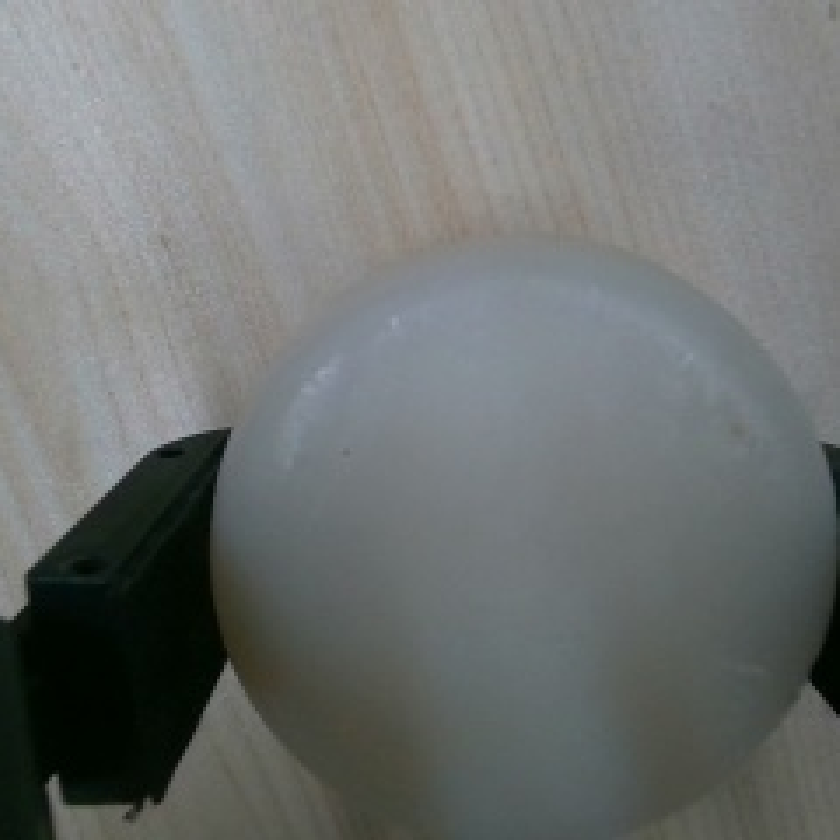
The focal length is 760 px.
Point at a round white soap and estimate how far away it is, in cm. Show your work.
Pixel: (526, 537)
Opposite edges: (215, 539), (834, 539)
Apparent size = 834 - 215 = 619 px
Physical size ≈ 6.0 cm
Distance from the camera = focal length · physical size / apparent size = 760 · 6.0 / 619 = 7.4 cm
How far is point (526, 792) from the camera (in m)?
0.072
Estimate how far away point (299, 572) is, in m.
0.071
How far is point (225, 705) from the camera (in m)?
0.116
